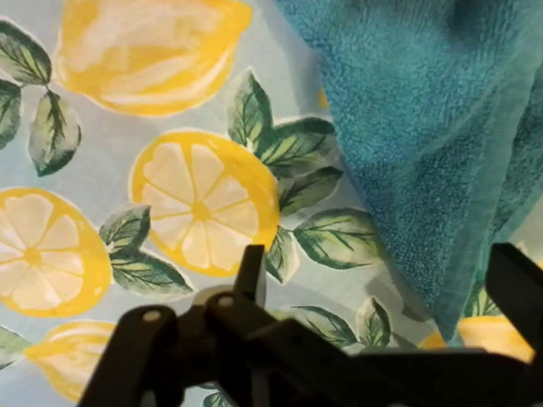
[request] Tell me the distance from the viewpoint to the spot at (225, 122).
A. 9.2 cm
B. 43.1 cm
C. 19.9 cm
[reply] C
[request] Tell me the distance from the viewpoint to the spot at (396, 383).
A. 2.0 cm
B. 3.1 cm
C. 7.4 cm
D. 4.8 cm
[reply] C
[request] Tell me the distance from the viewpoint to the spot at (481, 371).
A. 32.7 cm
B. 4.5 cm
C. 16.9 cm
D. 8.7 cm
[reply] D
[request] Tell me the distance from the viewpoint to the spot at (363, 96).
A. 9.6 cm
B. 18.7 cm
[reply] B
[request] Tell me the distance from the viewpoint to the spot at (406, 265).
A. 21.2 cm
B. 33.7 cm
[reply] A
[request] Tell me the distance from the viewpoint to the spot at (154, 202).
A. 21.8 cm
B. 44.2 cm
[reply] A
